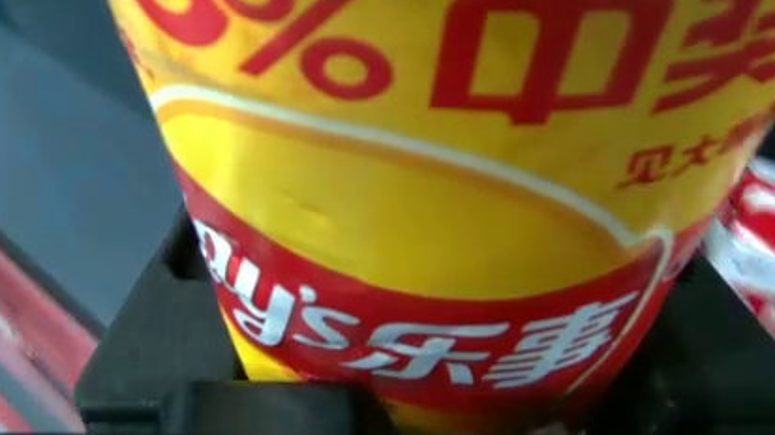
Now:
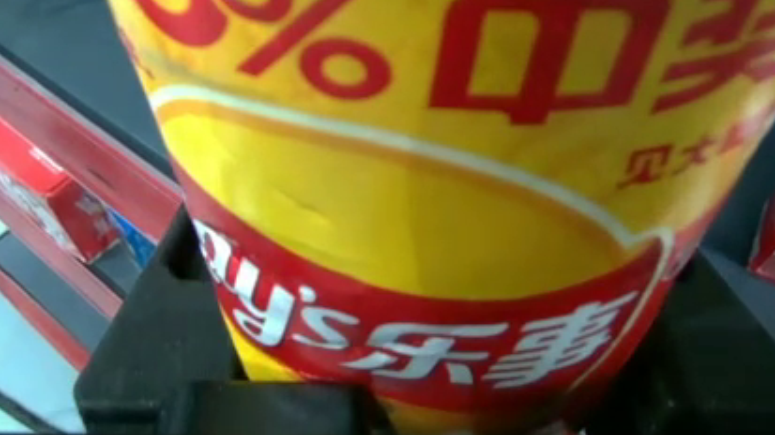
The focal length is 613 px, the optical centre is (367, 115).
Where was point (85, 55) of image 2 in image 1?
[3, 175]
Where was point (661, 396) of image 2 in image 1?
on the gripper
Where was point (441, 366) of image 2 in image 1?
on the gripper
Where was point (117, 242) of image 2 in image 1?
hidden
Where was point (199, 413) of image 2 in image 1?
on the gripper
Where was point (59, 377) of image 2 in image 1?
out of view
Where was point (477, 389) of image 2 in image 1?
on the gripper
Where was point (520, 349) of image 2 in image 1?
on the gripper
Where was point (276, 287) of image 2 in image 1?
on the gripper
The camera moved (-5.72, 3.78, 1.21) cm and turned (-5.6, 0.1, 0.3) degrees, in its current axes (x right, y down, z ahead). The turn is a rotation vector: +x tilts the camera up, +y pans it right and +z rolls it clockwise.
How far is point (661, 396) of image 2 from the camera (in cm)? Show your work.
Same point in image 1: it moves with the camera, so can't triangulate
Depth ≈ 7.3 cm
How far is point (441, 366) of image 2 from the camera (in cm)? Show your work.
Same point in image 1: it moves with the camera, so can't triangulate
Depth ≈ 6.3 cm
